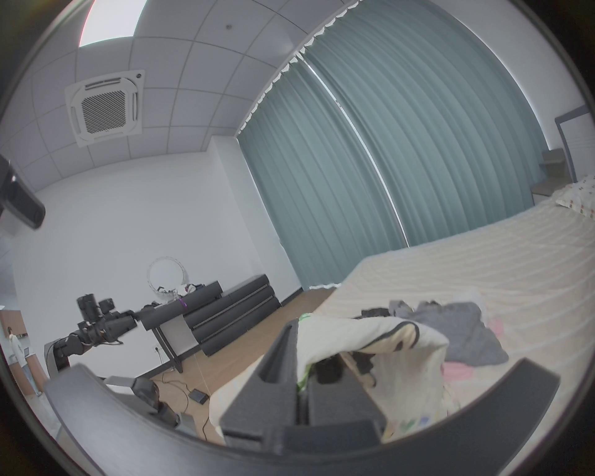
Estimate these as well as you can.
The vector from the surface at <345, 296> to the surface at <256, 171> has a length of 2.24 metres.
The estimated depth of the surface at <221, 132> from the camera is 2.22 metres.
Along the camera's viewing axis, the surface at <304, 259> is 2.27 metres out.
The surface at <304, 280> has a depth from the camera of 2.40 metres.
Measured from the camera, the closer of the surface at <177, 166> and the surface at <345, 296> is the surface at <345, 296>.
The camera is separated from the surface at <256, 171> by 2.37 metres.
